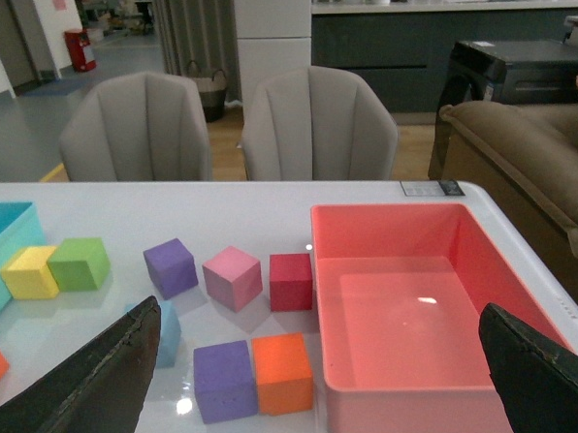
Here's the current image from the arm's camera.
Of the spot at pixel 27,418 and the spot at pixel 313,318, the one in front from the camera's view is the spot at pixel 27,418.
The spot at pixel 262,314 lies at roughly 22.3 in from the camera.
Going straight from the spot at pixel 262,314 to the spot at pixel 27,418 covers 20.4 in.
